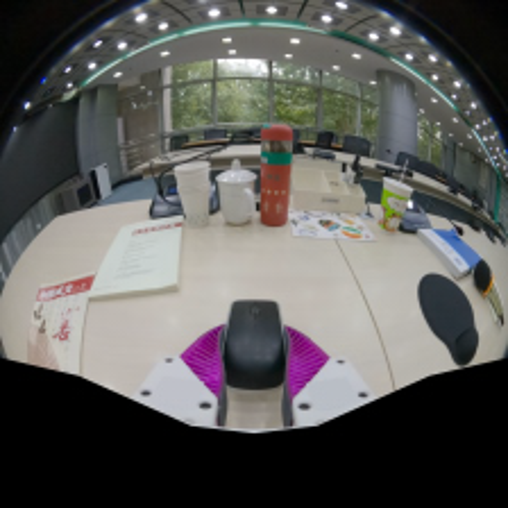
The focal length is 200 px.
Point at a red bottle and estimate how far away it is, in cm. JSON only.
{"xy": [275, 139], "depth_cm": 34.2}
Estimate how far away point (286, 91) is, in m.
3.764
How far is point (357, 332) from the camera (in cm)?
22.2
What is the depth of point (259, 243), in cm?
39.2
